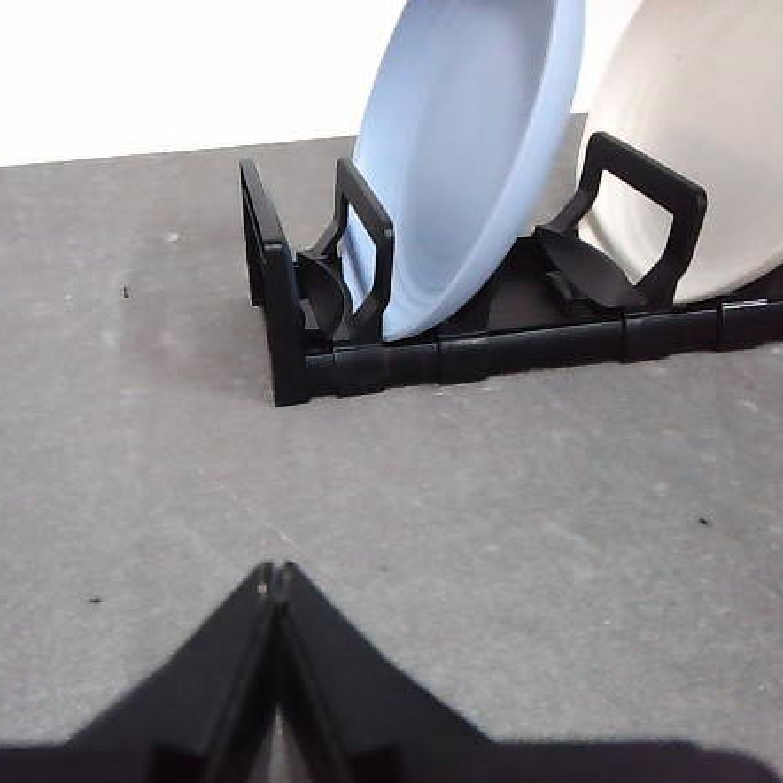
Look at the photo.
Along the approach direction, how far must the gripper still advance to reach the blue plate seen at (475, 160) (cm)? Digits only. 28.6
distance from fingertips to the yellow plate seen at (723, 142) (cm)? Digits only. 40.1
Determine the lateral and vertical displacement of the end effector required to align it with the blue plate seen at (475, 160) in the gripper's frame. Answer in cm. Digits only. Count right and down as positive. 9.1, -5.6
